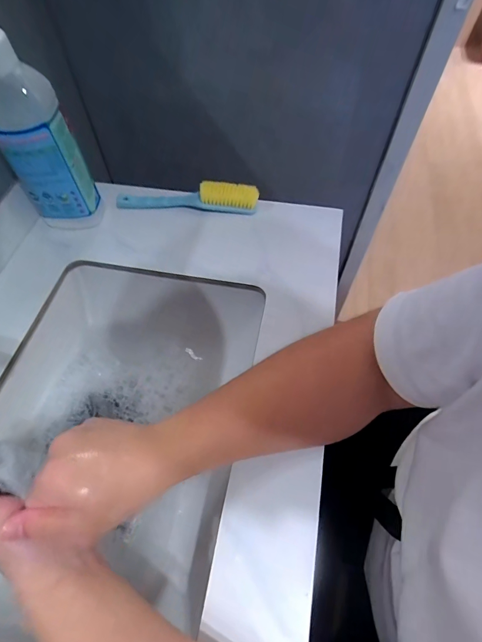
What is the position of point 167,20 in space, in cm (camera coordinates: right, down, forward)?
(-11.5, -45.9, 54.7)

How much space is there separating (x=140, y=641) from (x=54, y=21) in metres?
0.788

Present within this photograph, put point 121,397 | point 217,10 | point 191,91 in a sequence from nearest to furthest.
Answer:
1. point 121,397
2. point 217,10
3. point 191,91

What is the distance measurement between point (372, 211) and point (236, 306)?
41.7 centimetres

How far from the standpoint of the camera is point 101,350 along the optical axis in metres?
0.524

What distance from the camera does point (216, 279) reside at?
0.489m

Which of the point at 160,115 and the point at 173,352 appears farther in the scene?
the point at 160,115

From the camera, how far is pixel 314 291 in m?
0.474

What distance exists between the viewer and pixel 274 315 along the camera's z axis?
1.525 feet

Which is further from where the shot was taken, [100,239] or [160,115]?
[160,115]

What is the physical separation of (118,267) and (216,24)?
1.331 feet

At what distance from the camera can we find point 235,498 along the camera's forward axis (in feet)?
1.070

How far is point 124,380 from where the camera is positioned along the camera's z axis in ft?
1.632

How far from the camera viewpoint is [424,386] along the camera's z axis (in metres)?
0.296

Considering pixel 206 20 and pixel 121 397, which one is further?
pixel 206 20

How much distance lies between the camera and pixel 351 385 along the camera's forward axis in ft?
1.054

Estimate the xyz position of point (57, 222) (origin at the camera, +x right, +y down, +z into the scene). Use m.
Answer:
(-0.292, -0.155, 0.540)

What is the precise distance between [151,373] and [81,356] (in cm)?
11.6

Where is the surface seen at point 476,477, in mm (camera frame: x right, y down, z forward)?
(173, 116, 255)

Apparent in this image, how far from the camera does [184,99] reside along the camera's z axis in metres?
0.637

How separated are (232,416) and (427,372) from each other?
16.8 centimetres

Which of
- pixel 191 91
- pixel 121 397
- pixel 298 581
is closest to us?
pixel 298 581

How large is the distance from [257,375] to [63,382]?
1.075ft
